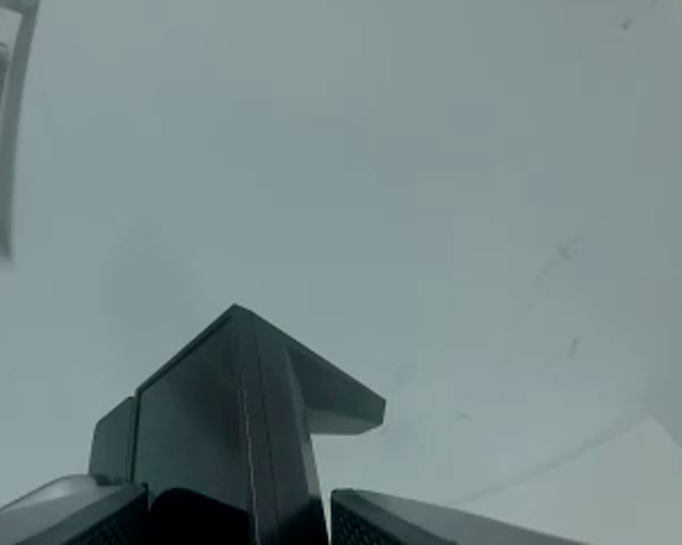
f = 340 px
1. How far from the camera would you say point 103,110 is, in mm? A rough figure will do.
466 mm
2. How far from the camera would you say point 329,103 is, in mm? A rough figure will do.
374 mm
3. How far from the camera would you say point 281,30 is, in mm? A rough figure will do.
380 mm
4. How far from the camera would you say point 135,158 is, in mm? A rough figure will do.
453 mm
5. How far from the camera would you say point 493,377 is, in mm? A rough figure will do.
347 mm
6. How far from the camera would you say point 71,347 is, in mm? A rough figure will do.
535 mm
